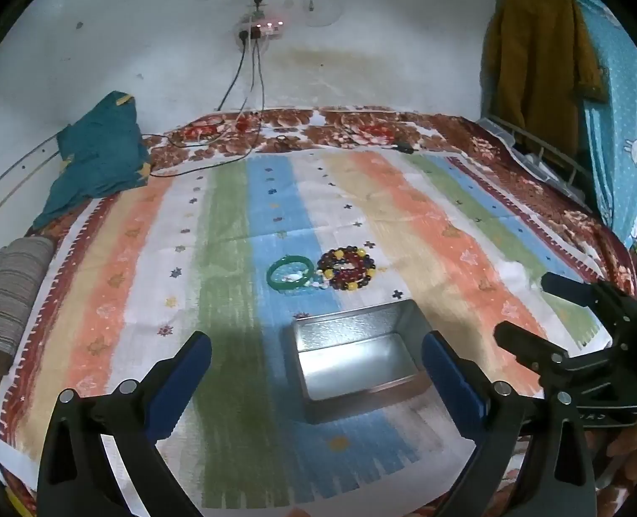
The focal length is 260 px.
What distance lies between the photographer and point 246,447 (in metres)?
0.196

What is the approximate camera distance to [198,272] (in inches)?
14.82

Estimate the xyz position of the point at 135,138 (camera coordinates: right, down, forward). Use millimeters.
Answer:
(-676, -448, 702)

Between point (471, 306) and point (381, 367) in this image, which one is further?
point (471, 306)

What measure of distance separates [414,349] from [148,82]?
1215 millimetres

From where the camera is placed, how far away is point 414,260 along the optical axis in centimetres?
41.4

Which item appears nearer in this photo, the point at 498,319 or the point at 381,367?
the point at 381,367

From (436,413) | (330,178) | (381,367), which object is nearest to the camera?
(436,413)

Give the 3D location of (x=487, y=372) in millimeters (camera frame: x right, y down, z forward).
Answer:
(221, 147, 258)

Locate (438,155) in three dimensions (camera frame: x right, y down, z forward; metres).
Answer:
(0.456, -0.392, 0.848)

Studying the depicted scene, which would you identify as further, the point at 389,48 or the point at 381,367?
the point at 389,48

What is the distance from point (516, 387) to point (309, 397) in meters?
0.280

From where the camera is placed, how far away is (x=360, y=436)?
0.206m

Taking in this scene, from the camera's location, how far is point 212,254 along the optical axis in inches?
16.10

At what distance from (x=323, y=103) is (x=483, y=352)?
1046 mm

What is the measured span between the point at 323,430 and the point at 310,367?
0.250ft

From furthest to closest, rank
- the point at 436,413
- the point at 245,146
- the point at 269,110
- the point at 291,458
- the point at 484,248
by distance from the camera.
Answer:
the point at 269,110 > the point at 245,146 > the point at 484,248 > the point at 436,413 > the point at 291,458

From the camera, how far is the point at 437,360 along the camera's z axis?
91 millimetres

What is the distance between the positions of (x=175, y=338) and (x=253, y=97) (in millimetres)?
956

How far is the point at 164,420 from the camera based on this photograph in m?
0.060

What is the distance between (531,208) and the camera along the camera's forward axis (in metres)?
0.626

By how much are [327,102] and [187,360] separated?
43.91 inches

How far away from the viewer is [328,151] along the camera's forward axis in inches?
30.45
